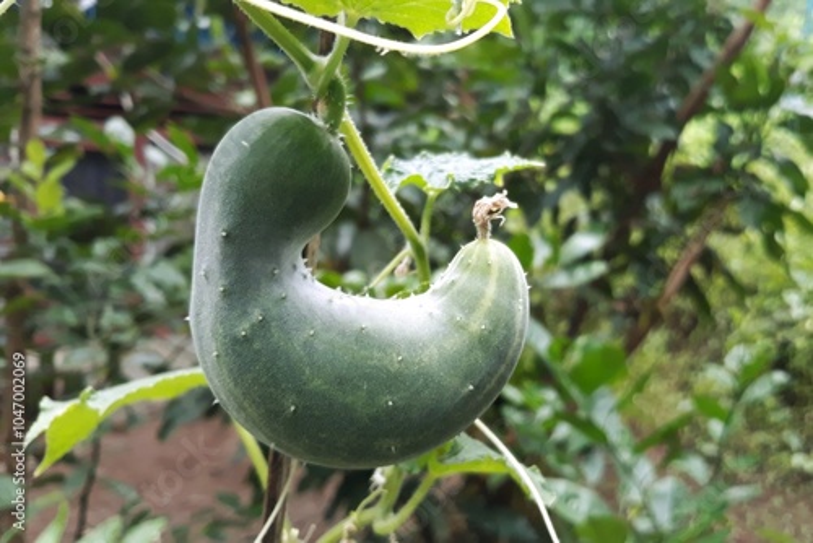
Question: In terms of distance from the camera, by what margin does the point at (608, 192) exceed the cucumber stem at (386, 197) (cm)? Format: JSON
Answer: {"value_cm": 65.9}

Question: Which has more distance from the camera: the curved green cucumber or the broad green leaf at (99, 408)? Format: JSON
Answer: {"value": "broad green leaf"}

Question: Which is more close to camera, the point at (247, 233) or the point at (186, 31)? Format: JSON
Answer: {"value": "point at (247, 233)"}

